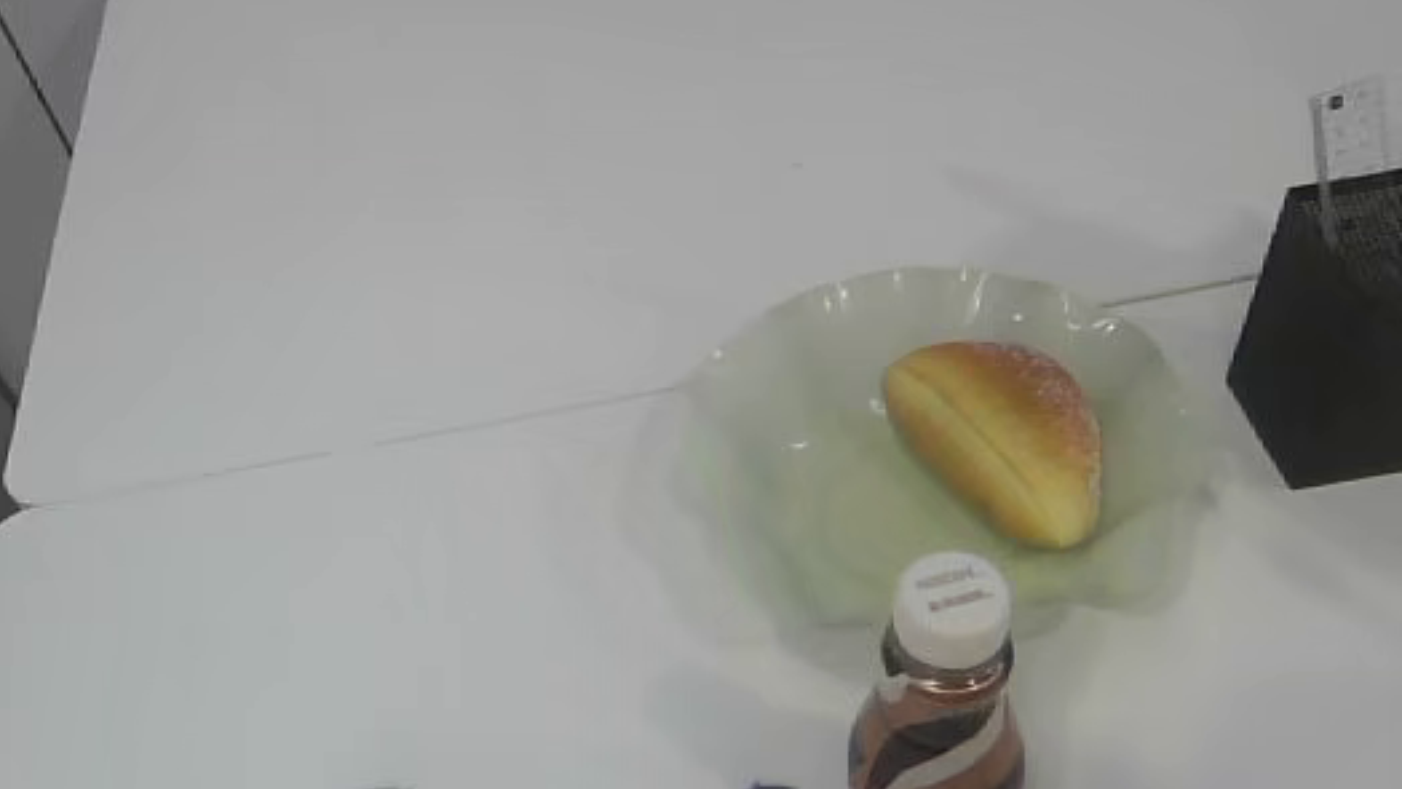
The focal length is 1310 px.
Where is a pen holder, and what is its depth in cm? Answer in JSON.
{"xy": [1315, 367], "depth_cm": 53.7}
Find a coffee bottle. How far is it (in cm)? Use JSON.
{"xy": [935, 742], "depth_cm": 40.0}
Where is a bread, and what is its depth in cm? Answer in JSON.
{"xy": [1002, 421], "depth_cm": 54.9}
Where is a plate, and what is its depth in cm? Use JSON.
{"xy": [804, 485], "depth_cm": 61.1}
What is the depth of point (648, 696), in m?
0.56
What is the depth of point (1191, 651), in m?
0.53
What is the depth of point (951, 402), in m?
0.56
